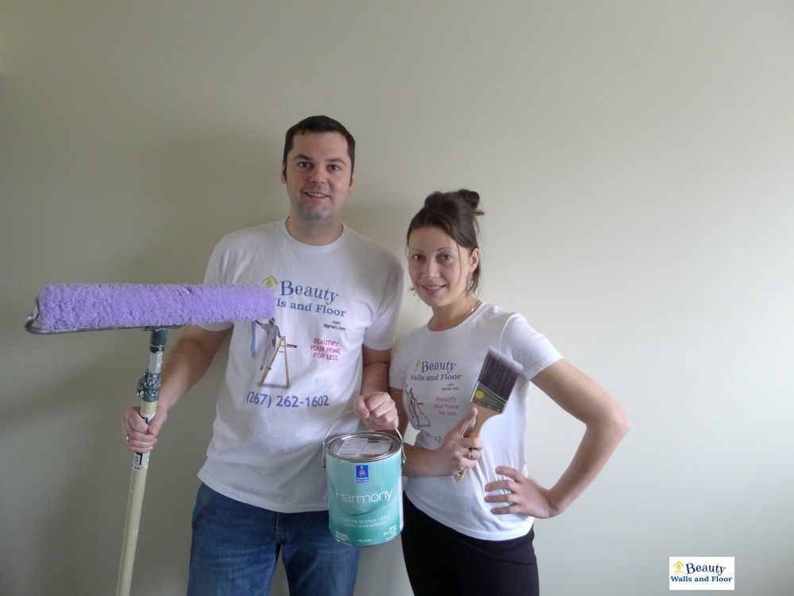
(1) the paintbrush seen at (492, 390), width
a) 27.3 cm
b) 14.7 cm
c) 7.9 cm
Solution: c
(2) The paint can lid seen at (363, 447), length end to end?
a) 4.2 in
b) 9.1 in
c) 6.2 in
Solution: c
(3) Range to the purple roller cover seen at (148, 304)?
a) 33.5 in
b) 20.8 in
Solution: a
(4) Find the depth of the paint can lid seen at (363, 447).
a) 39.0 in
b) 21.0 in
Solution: a
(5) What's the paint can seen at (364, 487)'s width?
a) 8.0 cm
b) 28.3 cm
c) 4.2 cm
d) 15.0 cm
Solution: d
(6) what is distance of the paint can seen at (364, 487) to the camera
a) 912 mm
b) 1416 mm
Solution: a
